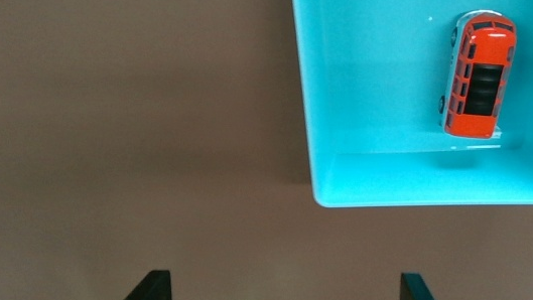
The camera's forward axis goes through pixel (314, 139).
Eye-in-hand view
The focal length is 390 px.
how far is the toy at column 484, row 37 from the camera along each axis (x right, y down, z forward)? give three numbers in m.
(0.155, -0.093, 0.354)
